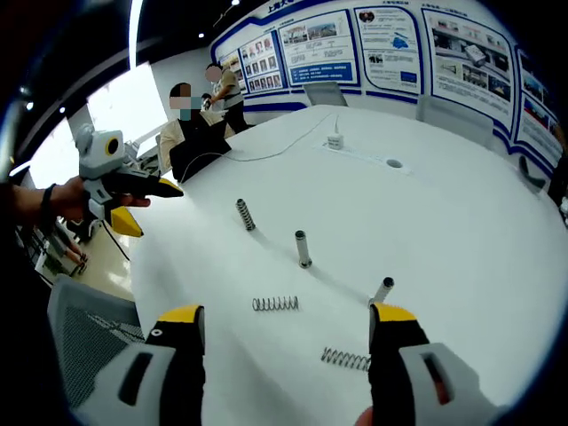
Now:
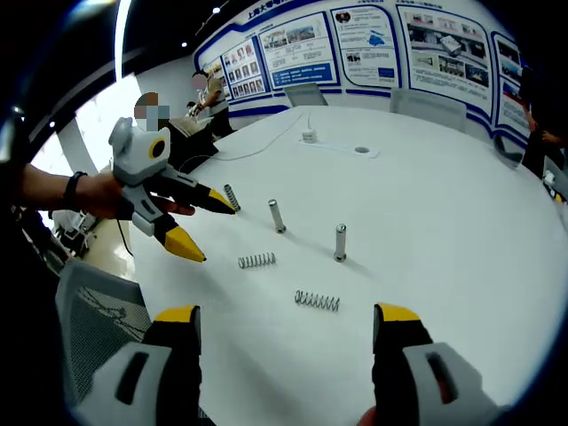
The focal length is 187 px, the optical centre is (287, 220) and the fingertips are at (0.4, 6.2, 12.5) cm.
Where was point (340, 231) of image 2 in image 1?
[386, 285]
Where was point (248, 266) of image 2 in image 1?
[263, 309]
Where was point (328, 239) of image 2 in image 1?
[361, 279]
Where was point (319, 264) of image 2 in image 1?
[349, 311]
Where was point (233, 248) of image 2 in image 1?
[245, 278]
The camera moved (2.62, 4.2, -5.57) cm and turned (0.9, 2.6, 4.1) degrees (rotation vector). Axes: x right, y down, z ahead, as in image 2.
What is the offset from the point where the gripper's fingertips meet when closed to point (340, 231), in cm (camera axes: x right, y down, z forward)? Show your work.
Same point in image 1: (386, 285)
Lens distortion: too large to triangulate
Depth by eye ≈ 19.9 cm
Right of the camera ≈ 5.8 cm
Down from the camera ≈ 1.2 cm
From the fingertips = (right, down, depth) − fingertips = (5.8, 1.2, 19.9) − (0.4, 6.2, 12.5) = (5.4, -5.0, 7.4) cm
Would closing now pinch that exact spot? no
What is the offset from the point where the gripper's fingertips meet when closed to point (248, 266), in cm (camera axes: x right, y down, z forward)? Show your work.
Same point in image 1: (263, 309)
Lens distortion: too large to triangulate
Depth by eye ≈ 25.7 cm
Right of the camera ≈ -5.7 cm
Down from the camera ≈ 6.7 cm
From the fingertips = (right, down, depth) − fingertips = (-5.7, 6.7, 25.7) − (0.4, 6.2, 12.5) = (-6.1, 0.5, 13.2) cm
Would closing now pinch that exact spot? no
